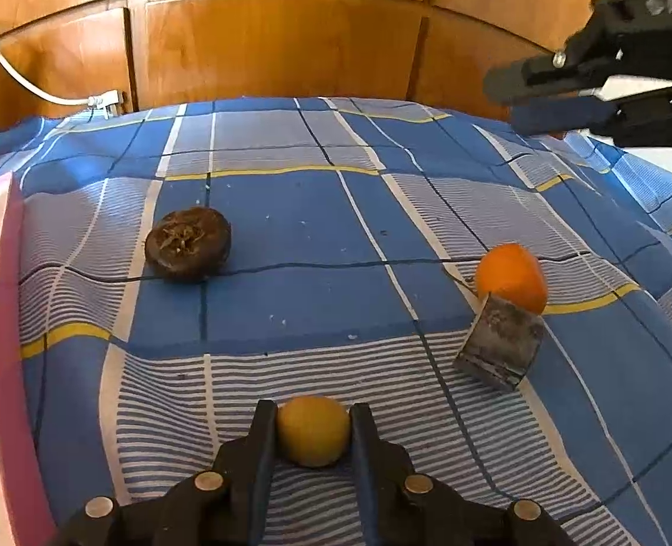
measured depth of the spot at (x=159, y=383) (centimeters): 12.1
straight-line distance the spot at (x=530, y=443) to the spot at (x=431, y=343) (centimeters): 6.4
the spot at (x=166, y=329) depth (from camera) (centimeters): 14.1
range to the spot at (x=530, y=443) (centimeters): 12.1
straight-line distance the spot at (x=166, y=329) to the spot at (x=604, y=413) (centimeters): 21.4
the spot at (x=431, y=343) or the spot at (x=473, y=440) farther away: spot at (x=431, y=343)
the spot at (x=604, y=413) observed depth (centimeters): 13.5
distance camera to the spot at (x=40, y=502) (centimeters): 6.7
